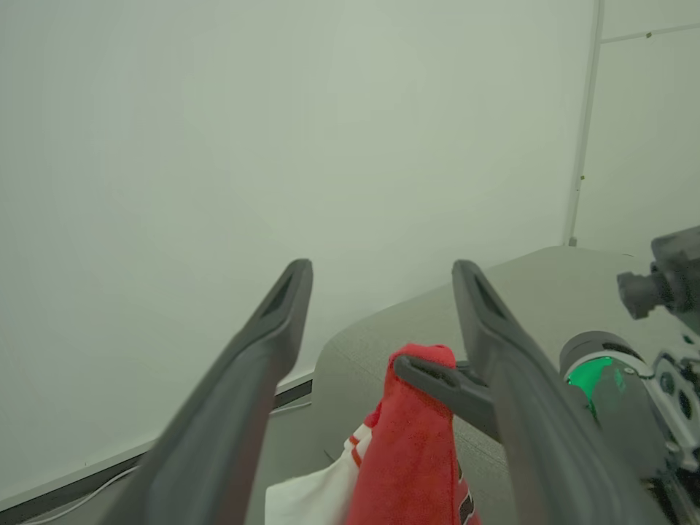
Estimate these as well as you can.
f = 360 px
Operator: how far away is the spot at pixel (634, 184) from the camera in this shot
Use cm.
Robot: 117.9
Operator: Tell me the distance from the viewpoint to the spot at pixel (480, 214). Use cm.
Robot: 125.0
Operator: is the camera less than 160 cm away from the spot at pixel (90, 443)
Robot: yes
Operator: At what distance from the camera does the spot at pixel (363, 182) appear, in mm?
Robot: 933
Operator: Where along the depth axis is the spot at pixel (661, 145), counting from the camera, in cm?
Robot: 108.0
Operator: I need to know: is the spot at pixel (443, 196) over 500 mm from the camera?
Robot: yes
